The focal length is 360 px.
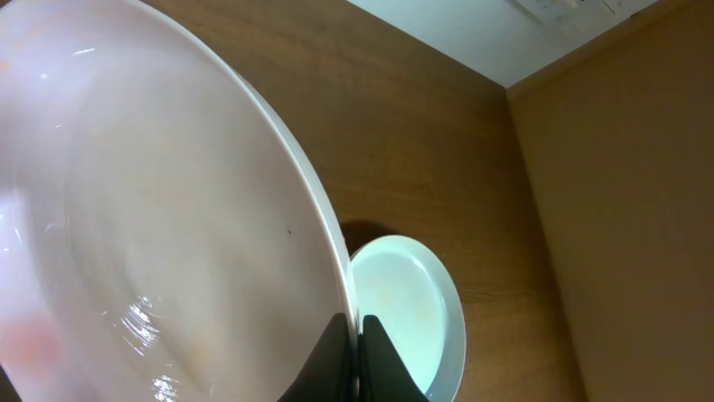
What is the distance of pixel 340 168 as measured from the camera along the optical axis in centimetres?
40.8

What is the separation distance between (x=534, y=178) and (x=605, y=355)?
0.326m

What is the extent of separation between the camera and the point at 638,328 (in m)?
0.555

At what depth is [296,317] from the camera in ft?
0.374

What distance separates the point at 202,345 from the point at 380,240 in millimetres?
241

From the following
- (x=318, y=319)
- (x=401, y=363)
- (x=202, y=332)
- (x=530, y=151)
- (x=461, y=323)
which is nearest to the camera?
(x=401, y=363)

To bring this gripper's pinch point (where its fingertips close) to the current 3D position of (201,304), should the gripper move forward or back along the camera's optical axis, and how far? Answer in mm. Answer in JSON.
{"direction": "forward", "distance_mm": 33}

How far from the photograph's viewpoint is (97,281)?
135 millimetres

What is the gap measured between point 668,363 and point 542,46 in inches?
21.65

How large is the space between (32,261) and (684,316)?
0.727 metres

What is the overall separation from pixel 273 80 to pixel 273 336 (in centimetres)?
32.4

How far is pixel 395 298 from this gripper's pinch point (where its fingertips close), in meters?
0.302

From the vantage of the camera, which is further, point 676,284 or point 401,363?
point 676,284

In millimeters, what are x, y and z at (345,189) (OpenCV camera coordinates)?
(-9, -11, 401)

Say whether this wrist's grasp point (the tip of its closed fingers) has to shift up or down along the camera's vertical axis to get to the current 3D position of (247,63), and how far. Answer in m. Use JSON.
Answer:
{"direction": "up", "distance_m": 0.176}

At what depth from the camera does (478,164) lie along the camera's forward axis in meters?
0.605

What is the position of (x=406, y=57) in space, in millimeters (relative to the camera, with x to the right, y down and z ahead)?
(84, -225, 572)

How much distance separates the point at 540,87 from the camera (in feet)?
2.373

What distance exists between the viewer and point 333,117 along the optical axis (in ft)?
1.396

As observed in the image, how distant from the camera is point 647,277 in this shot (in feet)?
1.823

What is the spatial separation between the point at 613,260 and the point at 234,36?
0.652 m

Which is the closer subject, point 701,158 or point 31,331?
point 31,331

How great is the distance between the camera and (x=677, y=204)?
0.540 metres

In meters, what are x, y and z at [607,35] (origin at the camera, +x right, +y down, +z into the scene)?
(0.455, -0.295, 0.643)

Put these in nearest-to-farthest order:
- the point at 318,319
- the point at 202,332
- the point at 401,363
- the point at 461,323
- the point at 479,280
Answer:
the point at 401,363 → the point at 318,319 → the point at 202,332 → the point at 461,323 → the point at 479,280

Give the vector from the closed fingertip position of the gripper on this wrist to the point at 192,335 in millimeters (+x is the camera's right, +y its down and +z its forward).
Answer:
(-59, 15, 37)

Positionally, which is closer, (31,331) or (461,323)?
(31,331)
